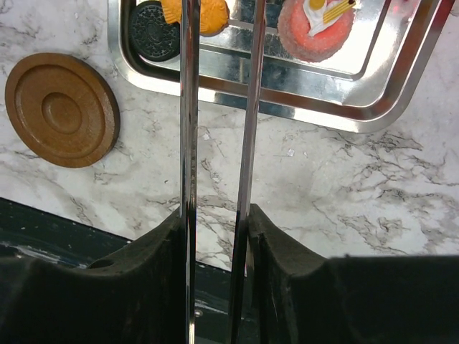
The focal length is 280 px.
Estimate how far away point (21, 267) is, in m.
0.033
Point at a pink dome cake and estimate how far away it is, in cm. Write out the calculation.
Location: (303, 46)
Edge pixels: (278, 25), (346, 39)
Size in pixels = √((346 - 278)² + (39 - 25)²) = 69 px
Real size ≈ 5.3 cm
Distance from the camera = focal length × real size / size in pixels = 280 × 5.3 / 69 = 21.5 cm
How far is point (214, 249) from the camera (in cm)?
32.7
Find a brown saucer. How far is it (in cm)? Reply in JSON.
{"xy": [62, 109], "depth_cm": 27.0}
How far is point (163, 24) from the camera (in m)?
0.223
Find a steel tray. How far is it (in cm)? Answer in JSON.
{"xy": [357, 91], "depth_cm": 24.3}
